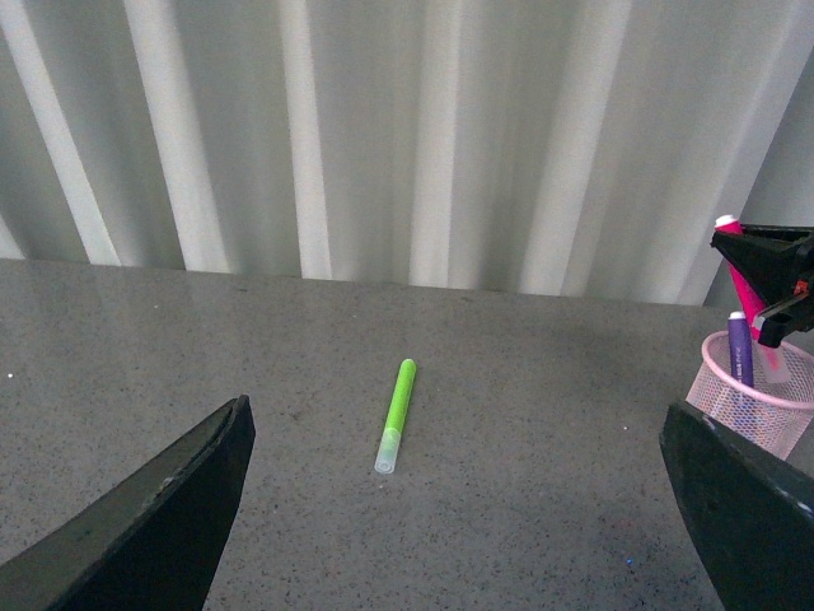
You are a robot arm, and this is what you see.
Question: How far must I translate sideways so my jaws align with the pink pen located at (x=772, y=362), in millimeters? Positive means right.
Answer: 300

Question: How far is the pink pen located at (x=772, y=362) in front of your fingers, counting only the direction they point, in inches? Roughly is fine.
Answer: 11

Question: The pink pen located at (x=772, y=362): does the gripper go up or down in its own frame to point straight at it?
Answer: down

